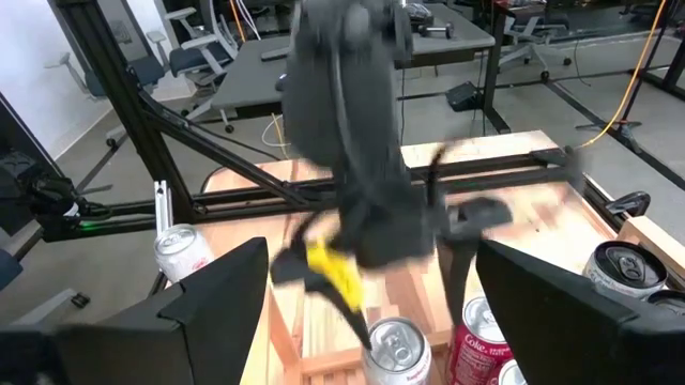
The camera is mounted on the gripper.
Which should a helper touch first if told to work through the objects from left to right in this photo, the silver lid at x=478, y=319 or the pale can at x=184, y=255?
the pale can
Sliding the silver lid away from the pale can at x=184, y=255? Push it right or left, as the camera sees it?
right
